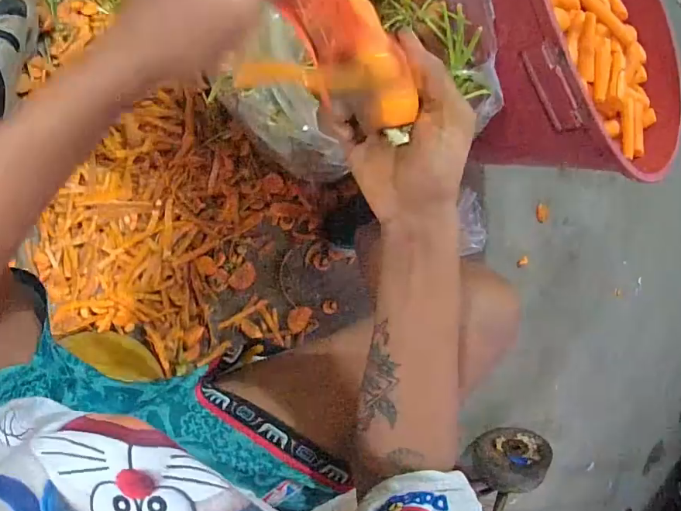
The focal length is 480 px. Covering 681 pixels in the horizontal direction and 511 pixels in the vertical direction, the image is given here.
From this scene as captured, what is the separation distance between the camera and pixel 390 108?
0.27m

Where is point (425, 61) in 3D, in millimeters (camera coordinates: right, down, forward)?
(59, -116, 274)

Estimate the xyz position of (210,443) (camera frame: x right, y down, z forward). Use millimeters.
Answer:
(-116, 180, 417)

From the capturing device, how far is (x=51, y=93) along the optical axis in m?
0.20

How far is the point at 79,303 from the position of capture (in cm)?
72.3

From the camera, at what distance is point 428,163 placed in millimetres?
285

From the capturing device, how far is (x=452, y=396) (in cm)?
36.3

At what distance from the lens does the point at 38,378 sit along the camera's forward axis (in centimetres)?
34.6

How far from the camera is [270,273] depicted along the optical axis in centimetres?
88.7

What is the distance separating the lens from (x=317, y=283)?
3.035ft

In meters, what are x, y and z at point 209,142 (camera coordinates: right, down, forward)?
(-0.216, -0.194, 0.773)

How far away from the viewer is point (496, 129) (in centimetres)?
104.3
